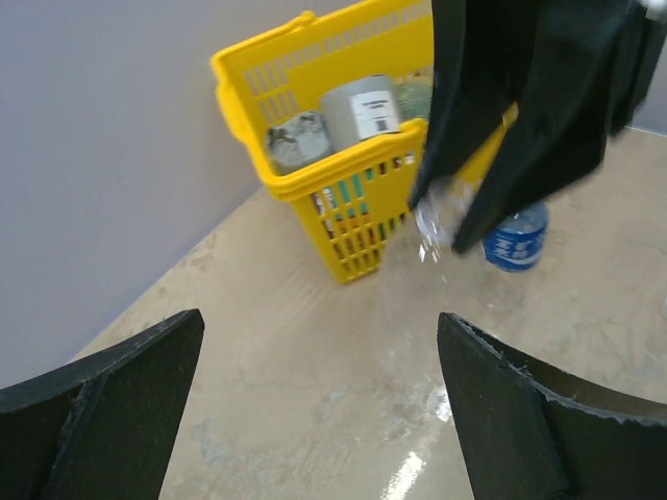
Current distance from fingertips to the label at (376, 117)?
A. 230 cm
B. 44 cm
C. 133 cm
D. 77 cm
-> B. 44 cm
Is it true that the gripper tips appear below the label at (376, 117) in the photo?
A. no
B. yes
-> B. yes
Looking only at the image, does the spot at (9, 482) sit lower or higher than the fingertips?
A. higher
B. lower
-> B. lower
